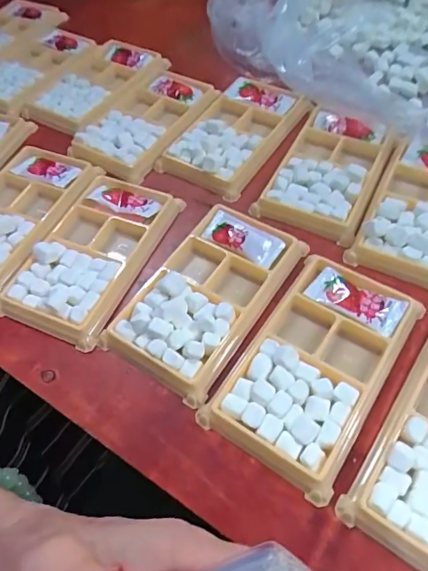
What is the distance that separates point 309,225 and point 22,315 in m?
0.209

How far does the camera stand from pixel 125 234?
1.099ft

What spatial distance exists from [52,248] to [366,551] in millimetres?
263

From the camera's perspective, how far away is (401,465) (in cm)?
22.5

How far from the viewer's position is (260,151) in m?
0.374

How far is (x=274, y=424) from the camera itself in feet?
0.796

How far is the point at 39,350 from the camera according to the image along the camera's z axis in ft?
0.955

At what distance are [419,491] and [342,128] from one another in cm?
28.5

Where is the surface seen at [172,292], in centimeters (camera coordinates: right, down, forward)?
(-2.7, 0.5, 29.1)

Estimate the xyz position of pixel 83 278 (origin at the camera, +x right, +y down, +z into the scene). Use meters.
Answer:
(-0.089, -0.004, 0.305)

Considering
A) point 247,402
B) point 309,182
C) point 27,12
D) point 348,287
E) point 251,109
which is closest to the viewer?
point 247,402

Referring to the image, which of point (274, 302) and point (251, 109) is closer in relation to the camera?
point (274, 302)

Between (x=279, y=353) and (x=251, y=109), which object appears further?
(x=251, y=109)

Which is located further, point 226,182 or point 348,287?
point 226,182

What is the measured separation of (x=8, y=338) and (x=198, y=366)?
5.19 inches

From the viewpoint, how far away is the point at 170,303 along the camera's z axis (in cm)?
28.5

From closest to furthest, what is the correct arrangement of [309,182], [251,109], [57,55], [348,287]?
[348,287] → [309,182] → [251,109] → [57,55]

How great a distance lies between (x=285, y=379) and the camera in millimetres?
255

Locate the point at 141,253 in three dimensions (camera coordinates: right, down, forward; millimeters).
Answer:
(-51, -23, 321)

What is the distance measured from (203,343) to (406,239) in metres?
0.156

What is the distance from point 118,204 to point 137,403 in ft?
0.522

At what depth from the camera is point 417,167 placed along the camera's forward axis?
13.64 inches

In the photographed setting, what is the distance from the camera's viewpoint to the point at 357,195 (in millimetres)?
332
